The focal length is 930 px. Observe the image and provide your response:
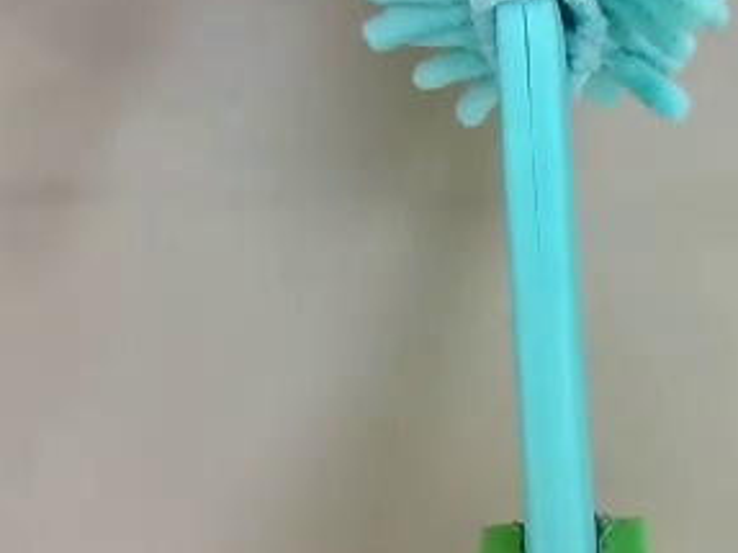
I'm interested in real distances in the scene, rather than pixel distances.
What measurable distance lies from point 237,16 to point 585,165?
140 mm

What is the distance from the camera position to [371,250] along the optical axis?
1.100ft

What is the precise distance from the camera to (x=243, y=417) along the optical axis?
33.5 centimetres

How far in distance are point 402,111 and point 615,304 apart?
0.105 metres

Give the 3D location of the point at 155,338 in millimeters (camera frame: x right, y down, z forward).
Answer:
(-78, 22, 335)

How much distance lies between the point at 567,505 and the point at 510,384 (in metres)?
0.216

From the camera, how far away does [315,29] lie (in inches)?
13.22

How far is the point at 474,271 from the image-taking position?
0.335 meters

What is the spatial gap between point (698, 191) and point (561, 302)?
0.235 metres

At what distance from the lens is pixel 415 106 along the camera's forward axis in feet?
1.099

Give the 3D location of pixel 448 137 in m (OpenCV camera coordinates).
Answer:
(0.028, -0.050, 0.335)

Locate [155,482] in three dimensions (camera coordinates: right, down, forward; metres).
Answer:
(-0.080, 0.075, 0.335)

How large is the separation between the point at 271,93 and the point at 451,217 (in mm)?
80

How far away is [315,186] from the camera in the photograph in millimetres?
335

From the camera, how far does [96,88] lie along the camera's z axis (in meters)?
0.336

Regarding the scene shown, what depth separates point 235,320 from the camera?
1.099 ft

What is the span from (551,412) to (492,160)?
0.729ft

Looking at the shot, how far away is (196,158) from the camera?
335mm
